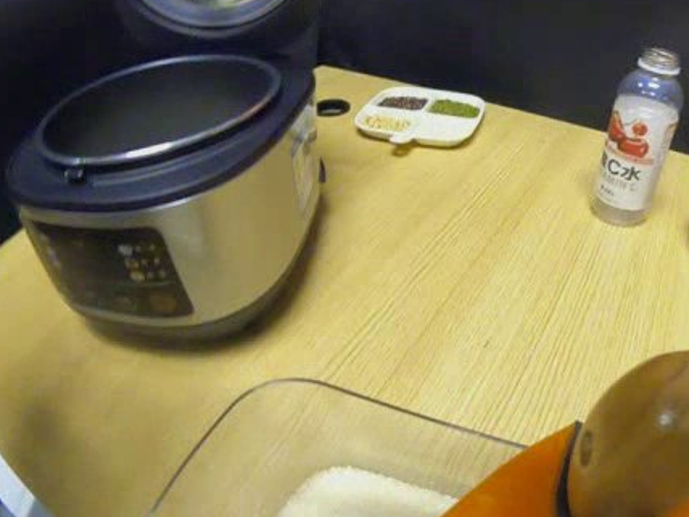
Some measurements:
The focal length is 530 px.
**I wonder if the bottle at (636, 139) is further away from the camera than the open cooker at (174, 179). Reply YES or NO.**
YES

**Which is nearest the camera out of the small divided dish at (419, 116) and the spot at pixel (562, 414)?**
spot at pixel (562, 414)

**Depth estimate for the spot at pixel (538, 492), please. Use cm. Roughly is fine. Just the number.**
10

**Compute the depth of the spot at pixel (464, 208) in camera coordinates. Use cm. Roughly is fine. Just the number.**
52

